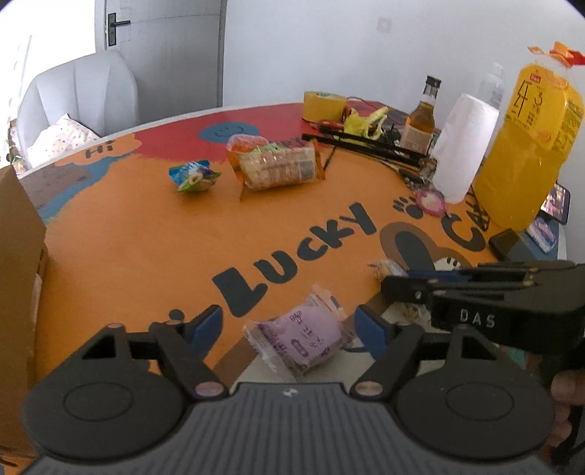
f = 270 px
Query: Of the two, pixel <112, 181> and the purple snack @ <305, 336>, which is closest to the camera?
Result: the purple snack @ <305, 336>
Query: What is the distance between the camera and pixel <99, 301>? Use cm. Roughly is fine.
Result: 17 cm
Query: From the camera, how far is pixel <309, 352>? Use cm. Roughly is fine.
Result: 15 cm
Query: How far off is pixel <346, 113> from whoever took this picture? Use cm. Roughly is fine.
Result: 45 cm
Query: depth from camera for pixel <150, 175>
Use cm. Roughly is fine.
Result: 30 cm
